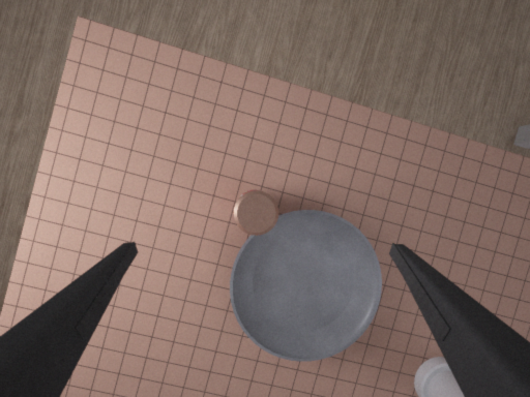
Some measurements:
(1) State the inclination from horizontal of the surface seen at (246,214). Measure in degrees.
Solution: 0 deg.
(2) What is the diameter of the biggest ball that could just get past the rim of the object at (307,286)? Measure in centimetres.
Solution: 24 cm.
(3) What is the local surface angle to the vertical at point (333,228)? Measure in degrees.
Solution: 62 deg.
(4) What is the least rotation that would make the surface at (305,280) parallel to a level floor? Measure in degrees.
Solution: 0 deg.
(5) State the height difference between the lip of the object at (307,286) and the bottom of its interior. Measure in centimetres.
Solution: 2 cm.
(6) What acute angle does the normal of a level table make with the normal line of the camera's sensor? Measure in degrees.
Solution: 5 deg.
